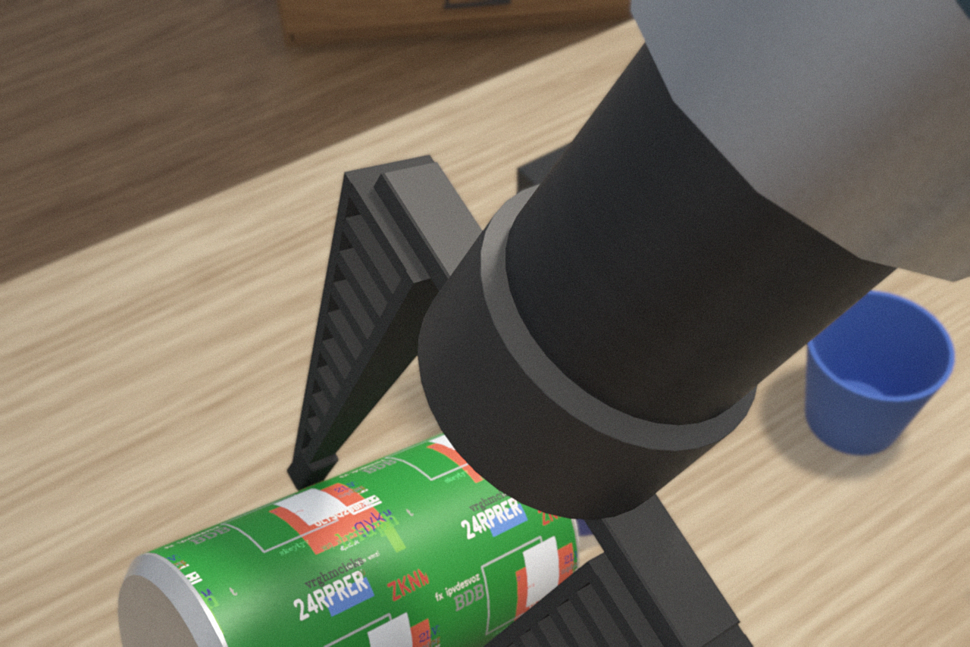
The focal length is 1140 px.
Depth of the cup @ (874, 363) from the viewer? Reply in plain English. The camera is 75.0cm from the cup @ (874, 363).
Compare the depth of the can @ (355, 564) and the point at (810, 514); which is closer to the camera? Reply in plain English. It's the can @ (355, 564).
At what distance from the camera does the point at (308, 567) appear? Reply in plain English. The depth is 29.3cm.
